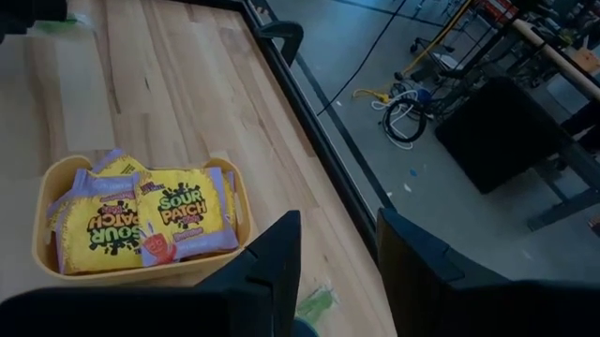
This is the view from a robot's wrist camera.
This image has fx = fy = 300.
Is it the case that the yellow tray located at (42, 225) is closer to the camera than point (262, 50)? yep
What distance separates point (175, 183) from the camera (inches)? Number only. 10.5
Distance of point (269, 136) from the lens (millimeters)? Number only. 432
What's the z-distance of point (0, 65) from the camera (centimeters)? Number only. 32.4
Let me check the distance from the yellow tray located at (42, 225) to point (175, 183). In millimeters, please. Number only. 95
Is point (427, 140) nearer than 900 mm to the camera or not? nope
